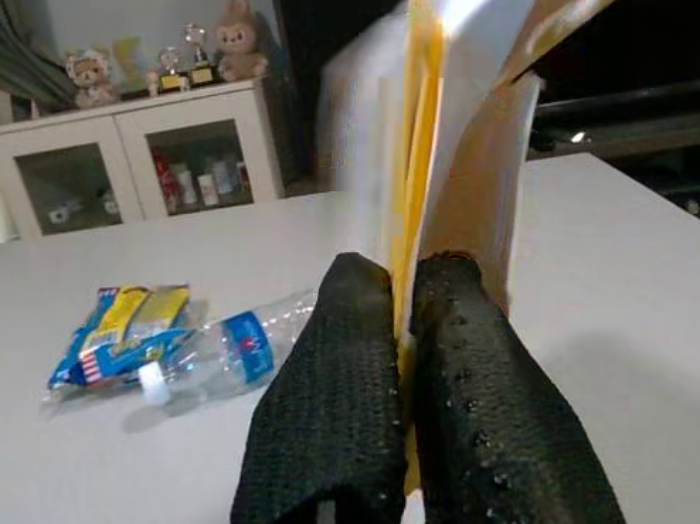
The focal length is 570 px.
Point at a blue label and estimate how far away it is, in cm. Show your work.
Location: (250, 343)
Opposite edges: (236, 316), (263, 376)
Size in the image = √((263 - 236)² + (376 - 316)²) = 66 px
True size ≈ 5.1 cm
Depth = focal length · true size / size in the image = 570 · 5.1 / 66 = 44.0 cm
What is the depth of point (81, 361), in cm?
45.6
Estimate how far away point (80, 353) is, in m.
0.466
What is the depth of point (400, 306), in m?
0.085
